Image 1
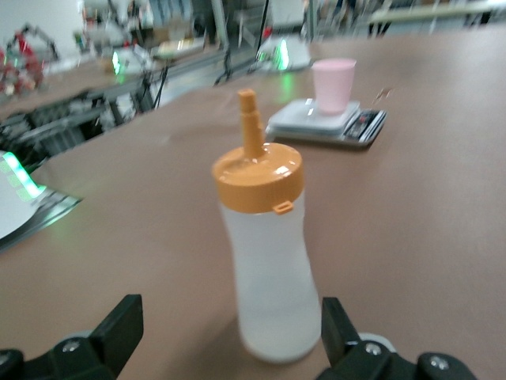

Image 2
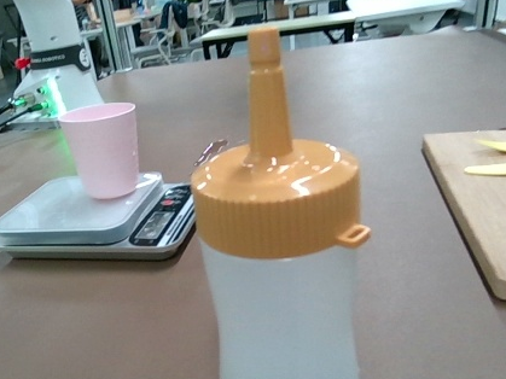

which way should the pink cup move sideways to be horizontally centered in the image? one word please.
right
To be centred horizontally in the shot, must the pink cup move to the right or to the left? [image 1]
left
